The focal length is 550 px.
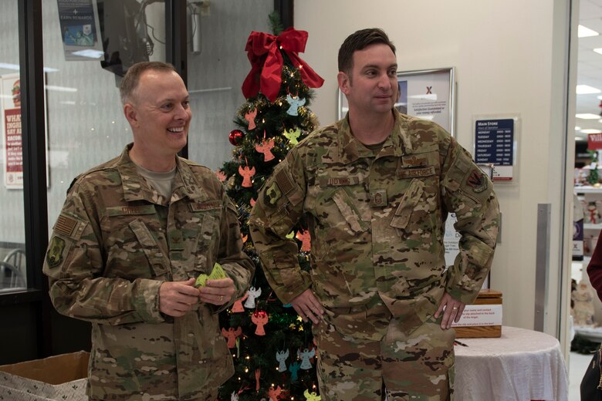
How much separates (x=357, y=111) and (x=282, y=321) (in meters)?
1.27

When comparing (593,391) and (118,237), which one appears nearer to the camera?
(118,237)

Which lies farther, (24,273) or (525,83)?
(525,83)

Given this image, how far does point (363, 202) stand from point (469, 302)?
0.45 metres

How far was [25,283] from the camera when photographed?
2.49 metres

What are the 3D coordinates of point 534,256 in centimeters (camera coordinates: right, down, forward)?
(129, 31, 304)

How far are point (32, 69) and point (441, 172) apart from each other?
1.86 meters

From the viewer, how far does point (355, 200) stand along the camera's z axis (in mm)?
1726

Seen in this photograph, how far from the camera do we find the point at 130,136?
308cm

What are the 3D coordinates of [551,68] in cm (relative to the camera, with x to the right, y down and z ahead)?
(136, -72, 298)

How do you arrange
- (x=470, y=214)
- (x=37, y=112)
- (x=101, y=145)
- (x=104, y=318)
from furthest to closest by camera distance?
(x=101, y=145)
(x=37, y=112)
(x=470, y=214)
(x=104, y=318)

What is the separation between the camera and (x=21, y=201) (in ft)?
8.16

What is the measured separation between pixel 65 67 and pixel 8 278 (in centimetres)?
108

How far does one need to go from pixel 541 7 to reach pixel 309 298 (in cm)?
225

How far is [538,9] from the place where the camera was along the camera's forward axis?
3.02 meters

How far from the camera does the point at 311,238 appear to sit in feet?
6.13

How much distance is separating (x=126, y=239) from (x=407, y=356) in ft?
2.89

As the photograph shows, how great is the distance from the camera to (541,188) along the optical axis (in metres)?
3.02

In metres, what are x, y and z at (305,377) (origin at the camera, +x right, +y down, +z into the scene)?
(0.02, 0.87, 2.69)

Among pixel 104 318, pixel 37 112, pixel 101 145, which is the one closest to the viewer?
pixel 104 318

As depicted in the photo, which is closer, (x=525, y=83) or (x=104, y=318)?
(x=104, y=318)

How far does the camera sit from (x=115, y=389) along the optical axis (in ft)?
4.83

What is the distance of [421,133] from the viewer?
1753 mm
